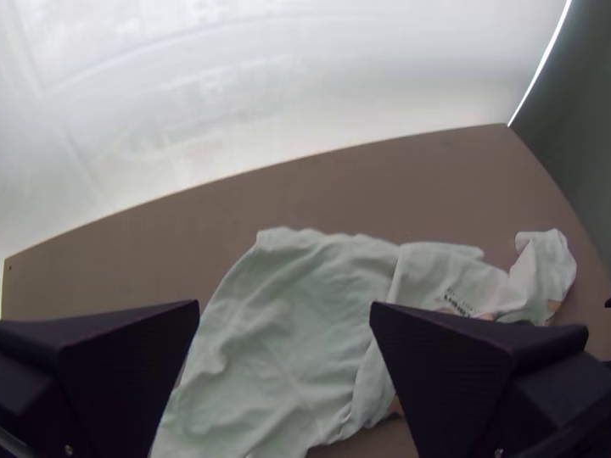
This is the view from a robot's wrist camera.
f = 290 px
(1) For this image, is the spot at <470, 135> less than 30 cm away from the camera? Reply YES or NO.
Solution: NO
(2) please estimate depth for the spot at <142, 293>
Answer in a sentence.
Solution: The depth of the spot at <142, 293> is 0.334 m.
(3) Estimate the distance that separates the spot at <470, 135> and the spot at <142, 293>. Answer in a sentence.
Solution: The spot at <142, 293> lies at a distance from the spot at <470, 135> of about 0.710 m.
